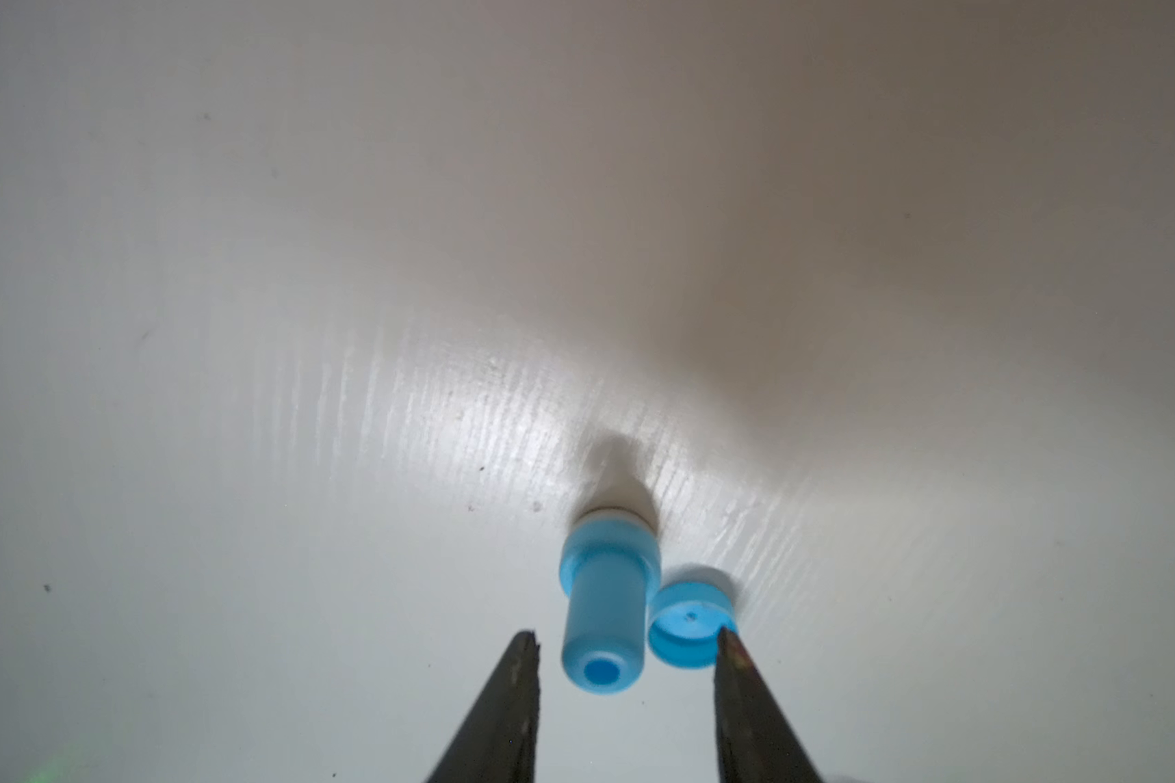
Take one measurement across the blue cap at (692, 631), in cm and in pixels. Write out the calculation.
Actual size ≈ 2.5 cm
Opposite edges: (692, 581), (692, 668)
Size in pixels = 668 - 581 = 87 px
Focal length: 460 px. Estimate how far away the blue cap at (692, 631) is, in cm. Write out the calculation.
Depth = focal length × actual size / size in pixels = 460 × 2.5 / 87 = 13.2 cm
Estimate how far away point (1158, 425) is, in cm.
11.2
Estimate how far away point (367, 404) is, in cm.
10.8
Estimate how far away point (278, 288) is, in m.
0.097
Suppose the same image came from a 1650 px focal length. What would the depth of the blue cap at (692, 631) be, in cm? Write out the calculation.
Depth = focal length × actual size / size in pixels = 1650 × 2.5 / 87 = 47.4 cm
